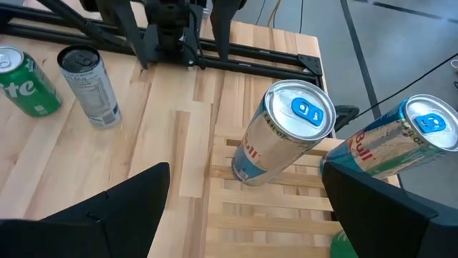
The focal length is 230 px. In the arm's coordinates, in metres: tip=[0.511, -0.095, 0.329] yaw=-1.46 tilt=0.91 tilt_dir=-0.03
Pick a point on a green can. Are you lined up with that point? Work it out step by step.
Green can: pixel (27, 88)
Spot straight below the gripper: (210, 225)
Error right in the picture ≈ -0.290 m
Error up in the picture ≈ 0.205 m
Picture right, in the arm's axes = (cos(yaw), sin(yaw)) = (cos(-1.46), sin(-1.46)) = (0.111, -0.994)
Picture up, in the arm's axes = (-sin(yaw), cos(yaw)) = (0.994, 0.111)
Move = error right × picture right + error up × picture up = -0.290 × (0.111, -0.994) + 0.205 × (0.994, 0.111) = (0.172, 0.311) m
Target = tip + move = (0.511, -0.095) + (0.172, 0.311) = (0.683, 0.216) m
Length of the move = √(0.172² + 0.311²) = 0.355 m
Lined up (within 0.02 m)? 0.355 ≥ 0.02, so no
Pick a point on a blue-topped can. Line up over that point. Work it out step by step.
Blue-topped can: pixel (411, 136)
Spot straight below the gripper: (210, 225)
Error right in the picture ≈ 0.141 m
Error up in the picture ≈ 0.049 m
Picture right, in the arm's axes = (cos(yaw), sin(yaw)) = (cos(-1.46), sin(-1.46)) = (0.111, -0.994)
Picture up, in the arm's axes = (-sin(yaw), cos(yaw)) = (0.994, 0.111)
Move = error right × picture right + error up × picture up = 0.141 × (0.111, -0.994) + 0.049 × (0.994, 0.111) = (0.064, -0.135) m
Target = tip + move = (0.511, -0.095) + (0.064, -0.135) = (0.575, -0.230) m
Length of the move = √(0.064² + (-0.135)²) = 0.149 m
Lined up before moving (within 0.02 m)? 0.149 ≥ 0.02, so no
